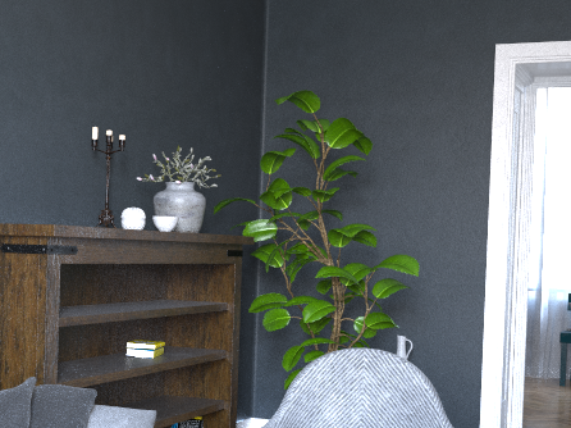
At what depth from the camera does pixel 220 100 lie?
6.35 m

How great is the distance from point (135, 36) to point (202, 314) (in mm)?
1373

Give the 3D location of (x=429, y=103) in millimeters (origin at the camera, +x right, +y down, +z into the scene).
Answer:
(806, -623, 6656)

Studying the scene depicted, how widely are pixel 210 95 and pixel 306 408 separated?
305cm

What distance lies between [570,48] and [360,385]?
3.44 meters

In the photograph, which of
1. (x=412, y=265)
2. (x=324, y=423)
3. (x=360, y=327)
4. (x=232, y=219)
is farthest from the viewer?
(x=232, y=219)

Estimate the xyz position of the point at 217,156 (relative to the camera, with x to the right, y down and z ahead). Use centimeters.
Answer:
(-38, -31, 631)

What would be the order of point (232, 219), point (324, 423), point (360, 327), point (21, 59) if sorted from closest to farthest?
1. point (324, 423)
2. point (21, 59)
3. point (360, 327)
4. point (232, 219)

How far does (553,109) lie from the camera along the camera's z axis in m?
10.9

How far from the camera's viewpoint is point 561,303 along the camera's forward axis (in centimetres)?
1084

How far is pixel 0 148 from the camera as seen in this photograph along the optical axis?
426 centimetres

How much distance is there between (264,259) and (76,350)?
1.52 meters

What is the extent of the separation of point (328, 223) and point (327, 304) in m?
1.33

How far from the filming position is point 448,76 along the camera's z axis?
663 cm

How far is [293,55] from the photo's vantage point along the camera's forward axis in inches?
273

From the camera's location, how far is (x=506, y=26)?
21.5 ft

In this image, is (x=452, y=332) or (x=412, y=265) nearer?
(x=412, y=265)

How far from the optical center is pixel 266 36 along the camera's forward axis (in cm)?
699

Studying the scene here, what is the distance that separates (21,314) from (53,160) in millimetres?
993

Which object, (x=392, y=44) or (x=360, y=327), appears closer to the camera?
(x=360, y=327)

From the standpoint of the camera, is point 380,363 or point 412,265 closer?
point 380,363

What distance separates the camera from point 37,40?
4.50 m

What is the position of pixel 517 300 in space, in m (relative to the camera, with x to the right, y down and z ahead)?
(1.45, 0.55, 7.35)
